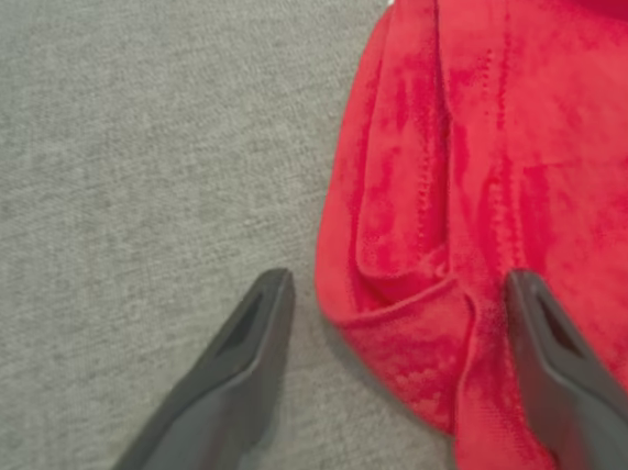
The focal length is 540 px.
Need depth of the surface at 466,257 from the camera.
9.8 cm
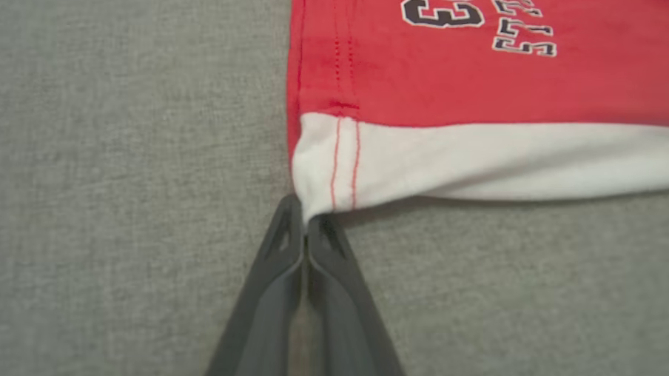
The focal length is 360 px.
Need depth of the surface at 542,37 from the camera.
14.5 cm
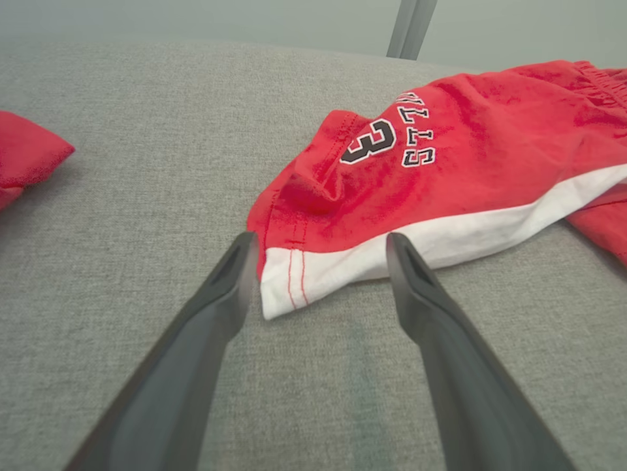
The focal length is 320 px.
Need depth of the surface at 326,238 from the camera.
15.1 cm
